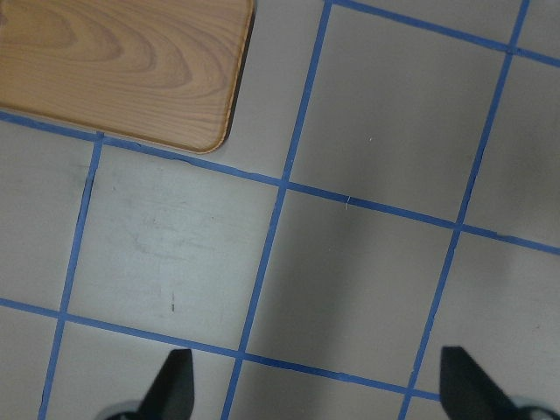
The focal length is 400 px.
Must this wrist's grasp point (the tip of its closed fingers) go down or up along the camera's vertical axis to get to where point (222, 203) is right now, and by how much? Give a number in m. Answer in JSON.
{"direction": "up", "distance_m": 0.066}

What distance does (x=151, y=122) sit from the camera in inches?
20.16

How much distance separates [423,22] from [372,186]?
21.8 centimetres

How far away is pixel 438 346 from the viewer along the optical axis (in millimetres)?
557

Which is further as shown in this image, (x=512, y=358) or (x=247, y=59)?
(x=512, y=358)

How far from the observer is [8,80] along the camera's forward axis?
49.9 cm

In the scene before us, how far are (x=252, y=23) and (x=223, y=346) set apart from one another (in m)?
0.42

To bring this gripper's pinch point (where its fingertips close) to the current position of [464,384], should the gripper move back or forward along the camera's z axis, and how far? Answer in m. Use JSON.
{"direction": "back", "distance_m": 0.034}

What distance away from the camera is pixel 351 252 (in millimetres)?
540

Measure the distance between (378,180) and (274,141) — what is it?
14.6 centimetres

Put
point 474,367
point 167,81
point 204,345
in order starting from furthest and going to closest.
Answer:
point 204,345 → point 167,81 → point 474,367

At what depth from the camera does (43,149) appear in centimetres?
51.1

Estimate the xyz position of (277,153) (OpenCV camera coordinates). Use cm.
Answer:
(-0.8, -7.2, 52.4)

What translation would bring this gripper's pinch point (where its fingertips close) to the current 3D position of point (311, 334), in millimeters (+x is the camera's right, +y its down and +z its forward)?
(26, 112, 388)

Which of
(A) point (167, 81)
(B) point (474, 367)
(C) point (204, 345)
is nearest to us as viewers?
(B) point (474, 367)

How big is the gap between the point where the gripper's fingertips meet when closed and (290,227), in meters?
0.38

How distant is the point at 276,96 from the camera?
1.695 ft

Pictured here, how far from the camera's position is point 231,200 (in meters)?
0.53

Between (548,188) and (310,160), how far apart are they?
323 millimetres

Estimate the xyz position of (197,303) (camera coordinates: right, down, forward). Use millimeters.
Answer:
(-115, 125, 539)

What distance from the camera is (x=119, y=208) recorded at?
522 mm

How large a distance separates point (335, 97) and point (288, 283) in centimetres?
25.0

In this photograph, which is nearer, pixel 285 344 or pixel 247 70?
pixel 247 70

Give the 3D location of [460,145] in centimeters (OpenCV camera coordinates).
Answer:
(23.2, -8.3, 53.2)

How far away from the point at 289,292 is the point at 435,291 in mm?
199

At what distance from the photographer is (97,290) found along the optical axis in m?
0.53

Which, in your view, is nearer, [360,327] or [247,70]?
[247,70]
